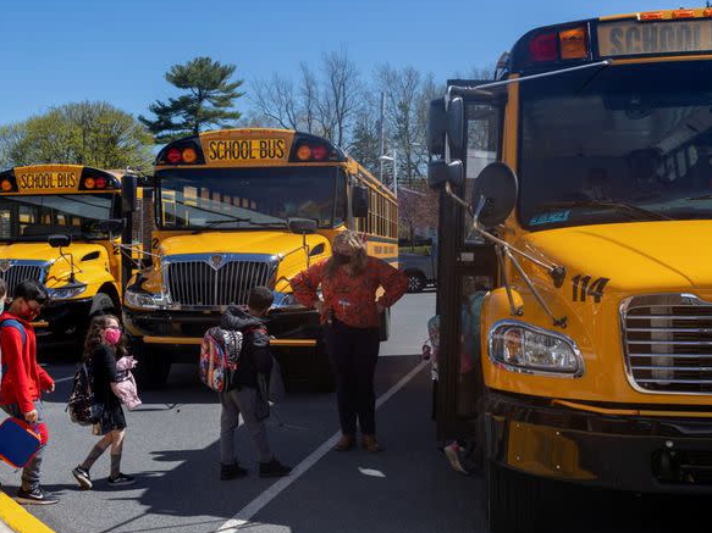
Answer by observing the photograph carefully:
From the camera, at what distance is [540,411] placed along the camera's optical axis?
417cm

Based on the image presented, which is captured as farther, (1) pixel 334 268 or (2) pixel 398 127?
(2) pixel 398 127

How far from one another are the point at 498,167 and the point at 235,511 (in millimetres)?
2393

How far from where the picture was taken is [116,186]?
1293 centimetres

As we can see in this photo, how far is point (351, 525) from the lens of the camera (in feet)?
16.5

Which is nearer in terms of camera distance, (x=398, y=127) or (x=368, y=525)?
(x=368, y=525)

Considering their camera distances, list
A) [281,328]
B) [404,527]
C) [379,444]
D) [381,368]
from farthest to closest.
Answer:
[381,368] → [281,328] → [379,444] → [404,527]

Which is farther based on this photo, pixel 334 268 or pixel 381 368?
pixel 381 368

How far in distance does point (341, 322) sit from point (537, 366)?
2808 millimetres

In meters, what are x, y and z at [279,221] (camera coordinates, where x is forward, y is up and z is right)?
(10.32, 0.50, -0.84)

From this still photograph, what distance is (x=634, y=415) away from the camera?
4.00 meters

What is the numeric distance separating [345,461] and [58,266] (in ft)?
22.3

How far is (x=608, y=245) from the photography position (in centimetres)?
448

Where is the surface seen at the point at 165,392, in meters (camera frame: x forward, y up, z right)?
(9.70, -1.30, -1.97)

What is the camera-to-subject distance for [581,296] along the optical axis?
4190 millimetres

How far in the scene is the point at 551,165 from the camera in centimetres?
527

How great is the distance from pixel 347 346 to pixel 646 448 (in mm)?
3171

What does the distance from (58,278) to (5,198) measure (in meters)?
2.20

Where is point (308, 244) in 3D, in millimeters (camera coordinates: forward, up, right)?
(9868, 230, -499)

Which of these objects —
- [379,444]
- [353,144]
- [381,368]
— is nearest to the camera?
[379,444]

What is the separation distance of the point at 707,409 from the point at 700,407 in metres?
0.03

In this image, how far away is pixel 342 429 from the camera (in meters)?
6.91

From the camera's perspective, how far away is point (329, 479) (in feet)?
19.8
